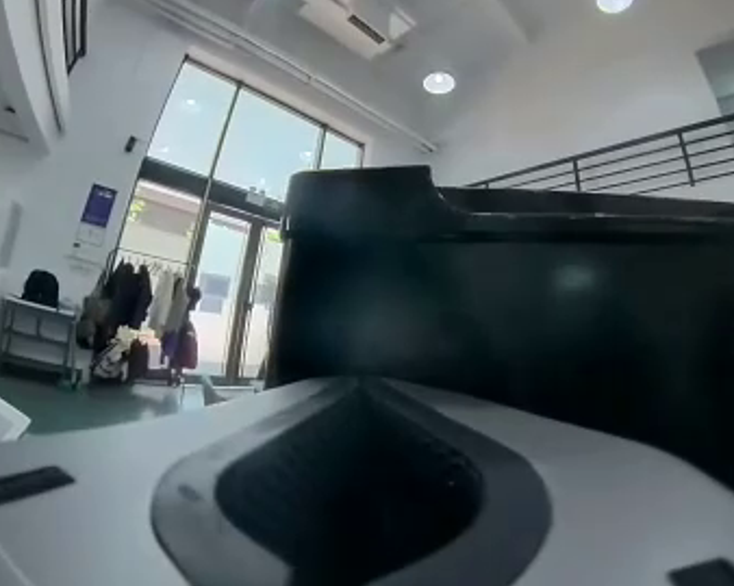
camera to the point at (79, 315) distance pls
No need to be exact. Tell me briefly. 9 ft.
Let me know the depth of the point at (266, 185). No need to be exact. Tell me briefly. Maybe 15 ft.
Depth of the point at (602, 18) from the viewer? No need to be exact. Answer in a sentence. The point at (602, 18) sits about 10 ft away.
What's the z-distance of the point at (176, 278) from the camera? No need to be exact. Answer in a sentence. That's 11 ft.
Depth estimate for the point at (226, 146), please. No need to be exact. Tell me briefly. Roughly 14 ft from the viewpoint.
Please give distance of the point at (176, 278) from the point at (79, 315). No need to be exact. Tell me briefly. approx 4 ft
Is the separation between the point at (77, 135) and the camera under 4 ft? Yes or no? No.
